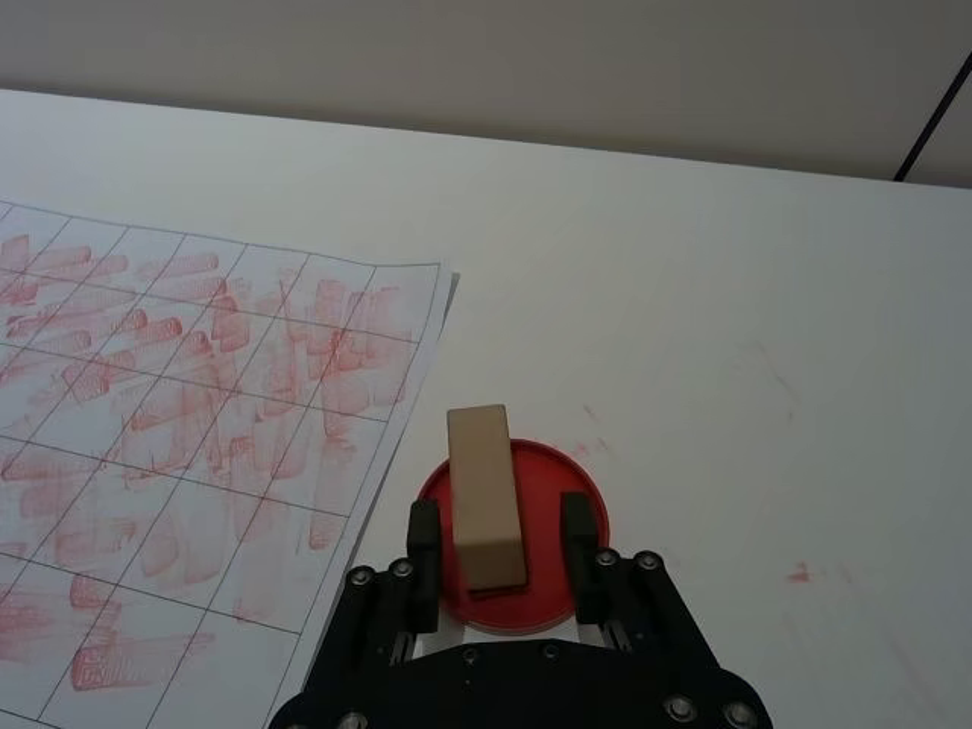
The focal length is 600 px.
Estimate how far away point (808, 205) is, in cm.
28.9
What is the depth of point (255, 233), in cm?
29.3
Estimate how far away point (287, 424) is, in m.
0.234
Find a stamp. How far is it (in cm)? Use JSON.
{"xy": [488, 495], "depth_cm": 16.7}
